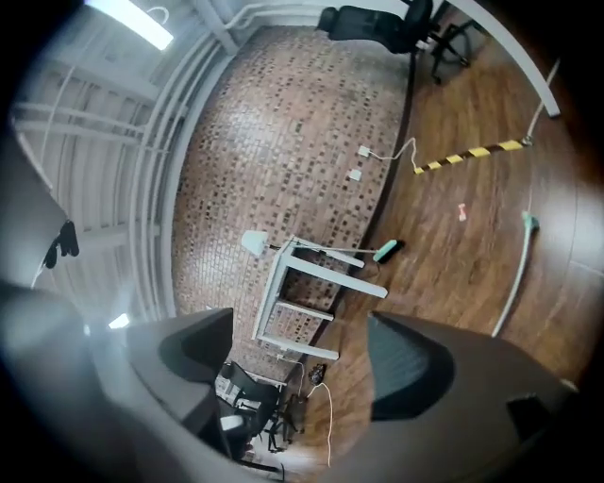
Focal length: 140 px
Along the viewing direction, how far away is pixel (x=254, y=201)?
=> about 1.32 m
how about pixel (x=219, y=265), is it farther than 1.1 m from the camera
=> yes
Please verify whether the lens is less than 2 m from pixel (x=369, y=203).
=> yes
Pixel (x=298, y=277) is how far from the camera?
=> about 1.44 m
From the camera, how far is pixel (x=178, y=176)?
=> about 1.33 m
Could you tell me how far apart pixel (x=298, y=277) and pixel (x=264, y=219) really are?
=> about 0.69 m
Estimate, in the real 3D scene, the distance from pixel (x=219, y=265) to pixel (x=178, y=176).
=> about 1.22 m
